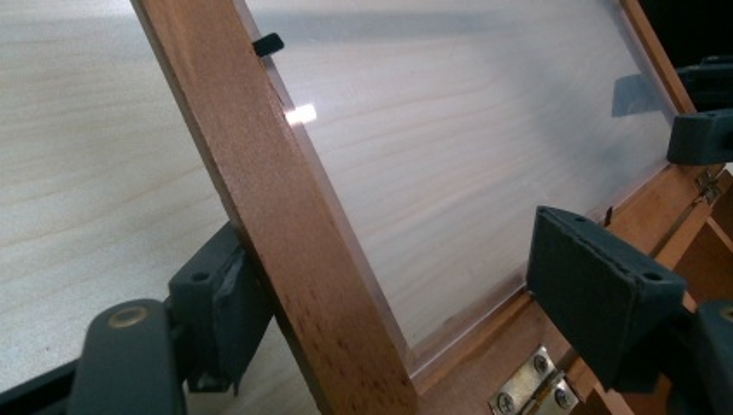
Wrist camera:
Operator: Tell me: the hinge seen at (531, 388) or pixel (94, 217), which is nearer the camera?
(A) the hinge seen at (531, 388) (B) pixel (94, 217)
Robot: A
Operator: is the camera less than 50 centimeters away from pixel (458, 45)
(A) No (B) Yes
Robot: B
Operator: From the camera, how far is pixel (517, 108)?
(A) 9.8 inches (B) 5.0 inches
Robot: A
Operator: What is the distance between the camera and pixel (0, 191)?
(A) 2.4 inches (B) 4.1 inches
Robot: B
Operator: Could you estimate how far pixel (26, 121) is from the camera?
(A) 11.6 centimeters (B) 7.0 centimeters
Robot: A
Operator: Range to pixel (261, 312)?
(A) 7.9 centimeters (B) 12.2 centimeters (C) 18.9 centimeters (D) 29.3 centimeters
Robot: A
